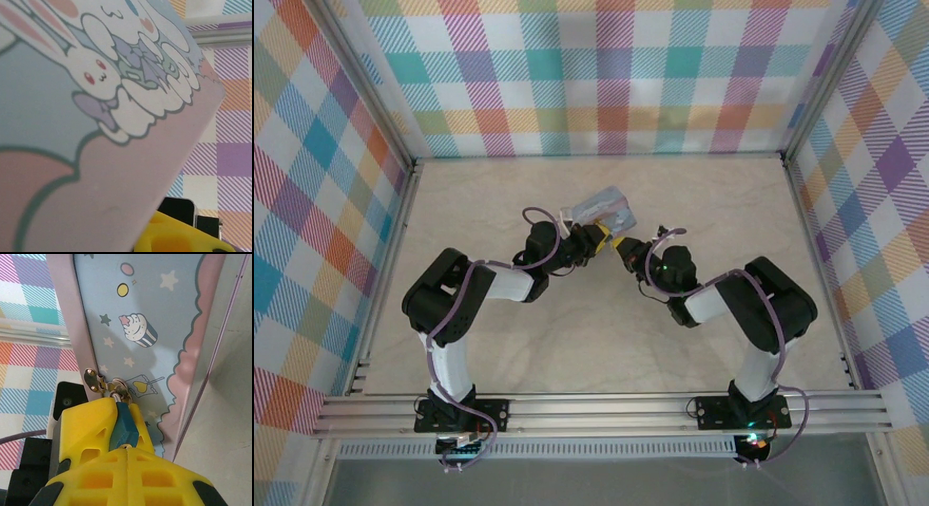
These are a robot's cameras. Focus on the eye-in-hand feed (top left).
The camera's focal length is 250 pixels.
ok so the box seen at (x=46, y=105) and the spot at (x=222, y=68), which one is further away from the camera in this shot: spot at (x=222, y=68)
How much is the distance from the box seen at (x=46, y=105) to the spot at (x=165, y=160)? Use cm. 3.6
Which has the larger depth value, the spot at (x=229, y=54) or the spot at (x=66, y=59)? spot at (x=229, y=54)
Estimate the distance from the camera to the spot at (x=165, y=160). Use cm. 6.9
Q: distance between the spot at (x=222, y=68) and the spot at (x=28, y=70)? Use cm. 73.4
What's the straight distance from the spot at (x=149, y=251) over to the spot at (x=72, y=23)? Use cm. 6.3
